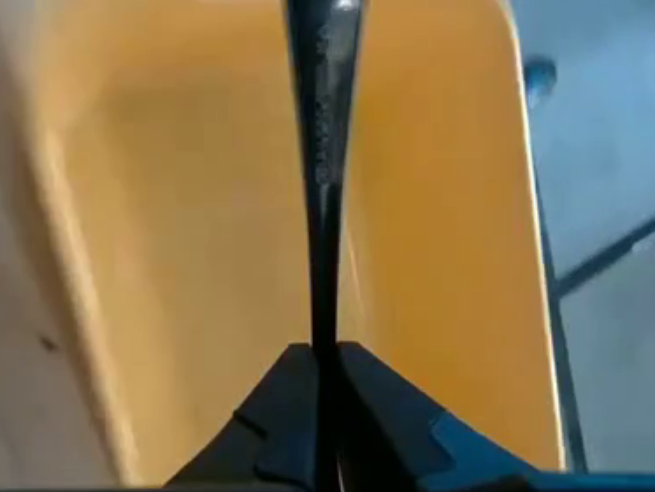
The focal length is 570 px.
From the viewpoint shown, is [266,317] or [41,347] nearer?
[41,347]

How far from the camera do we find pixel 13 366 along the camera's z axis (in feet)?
0.552

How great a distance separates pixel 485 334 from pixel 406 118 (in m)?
0.078

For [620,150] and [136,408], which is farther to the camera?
[620,150]

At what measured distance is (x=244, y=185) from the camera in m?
0.216

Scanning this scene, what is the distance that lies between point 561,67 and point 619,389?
114.1cm

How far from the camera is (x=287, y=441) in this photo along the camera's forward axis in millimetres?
66

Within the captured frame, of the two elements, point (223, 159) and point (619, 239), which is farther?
point (619, 239)

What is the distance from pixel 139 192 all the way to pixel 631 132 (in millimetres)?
2271

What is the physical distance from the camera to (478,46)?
182mm

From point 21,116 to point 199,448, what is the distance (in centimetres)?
13.0

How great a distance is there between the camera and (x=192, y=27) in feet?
0.634

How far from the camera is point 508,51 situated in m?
0.180

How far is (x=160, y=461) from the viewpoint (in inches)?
7.75

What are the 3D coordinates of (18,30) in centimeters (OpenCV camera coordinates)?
(-9.6, -6.7, 16.9)

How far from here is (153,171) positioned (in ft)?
0.638

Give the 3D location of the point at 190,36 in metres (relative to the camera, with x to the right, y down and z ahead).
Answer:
(-0.048, -0.072, 0.196)
